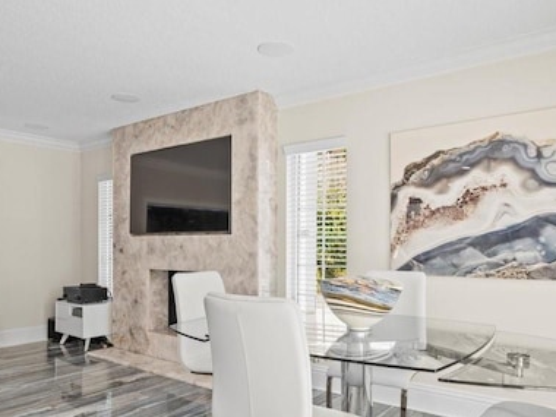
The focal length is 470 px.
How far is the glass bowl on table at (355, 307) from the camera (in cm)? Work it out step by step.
Endpoints: (319, 293), (401, 293)
Actual size ~ 38.5 cm
Apparent size = 401 - 319 = 82 px
Depth = focal length * actual size / apparent size = 470 * 38.5 / 82 = 220.7 cm
